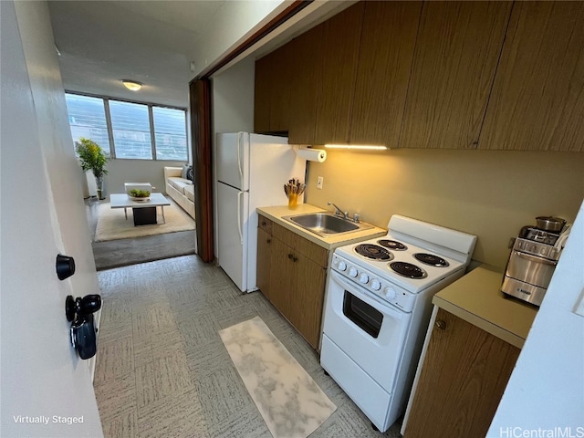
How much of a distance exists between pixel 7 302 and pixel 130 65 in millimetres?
4270

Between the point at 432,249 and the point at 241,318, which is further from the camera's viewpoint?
the point at 241,318

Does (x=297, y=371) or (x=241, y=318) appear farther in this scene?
(x=241, y=318)

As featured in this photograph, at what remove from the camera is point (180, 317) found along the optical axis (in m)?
2.12

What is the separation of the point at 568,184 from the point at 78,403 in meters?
2.07

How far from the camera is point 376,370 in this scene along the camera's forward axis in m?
1.27

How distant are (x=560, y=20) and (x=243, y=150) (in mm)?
1875

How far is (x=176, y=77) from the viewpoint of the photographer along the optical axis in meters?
3.97

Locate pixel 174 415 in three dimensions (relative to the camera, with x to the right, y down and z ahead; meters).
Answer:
(-0.66, 1.11, 1.35)

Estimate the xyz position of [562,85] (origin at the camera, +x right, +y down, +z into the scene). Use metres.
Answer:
(0.98, -0.48, 0.87)

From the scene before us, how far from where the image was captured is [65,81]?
465 centimetres

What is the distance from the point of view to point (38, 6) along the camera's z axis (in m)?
1.25

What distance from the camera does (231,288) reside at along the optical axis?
8.49 ft

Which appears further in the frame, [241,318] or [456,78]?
[241,318]

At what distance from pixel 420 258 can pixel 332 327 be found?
0.69 meters

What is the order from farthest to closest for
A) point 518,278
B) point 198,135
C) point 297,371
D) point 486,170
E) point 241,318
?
point 198,135
point 241,318
point 297,371
point 486,170
point 518,278

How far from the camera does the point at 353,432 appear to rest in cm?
132

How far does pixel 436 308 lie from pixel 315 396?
3.23 feet

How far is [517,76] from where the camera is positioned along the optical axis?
96 centimetres

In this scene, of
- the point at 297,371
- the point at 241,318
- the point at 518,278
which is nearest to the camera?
the point at 518,278

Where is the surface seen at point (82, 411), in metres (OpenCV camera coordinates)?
(-0.64, 0.59, 0.73)

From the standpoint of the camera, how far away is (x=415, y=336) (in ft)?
3.90

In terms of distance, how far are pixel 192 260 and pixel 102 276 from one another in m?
0.94
